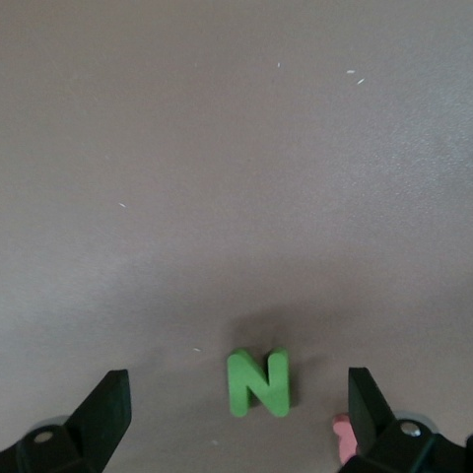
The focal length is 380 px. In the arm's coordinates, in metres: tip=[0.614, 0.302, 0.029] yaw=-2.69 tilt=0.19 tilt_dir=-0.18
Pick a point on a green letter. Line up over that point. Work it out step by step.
Green letter: pixel (247, 379)
Spot straight below the gripper: (249, 359)
Error right in the image ≈ 0.000 m
Error up in the image ≈ -0.010 m
Image right, in the arm's axes = (cos(yaw), sin(yaw)) = (cos(-2.69), sin(-2.69)) = (-0.900, -0.436)
Image up, in the arm's axes = (-sin(yaw), cos(yaw)) = (0.436, -0.900)
Move = error right × image right + error up × image up = 0.000 × (-0.900, -0.436) + (-0.010) × (0.436, -0.900) = (-0.004, 0.009) m
Goal = tip + move = (0.614, 0.302) + (-0.004, 0.009) = (0.610, 0.311) m
Distance to move = √((-0.004)² + 0.009²) = 0.010 m
Lined up before moving (within 0.02 m)? 0.010 < 0.02, so yes
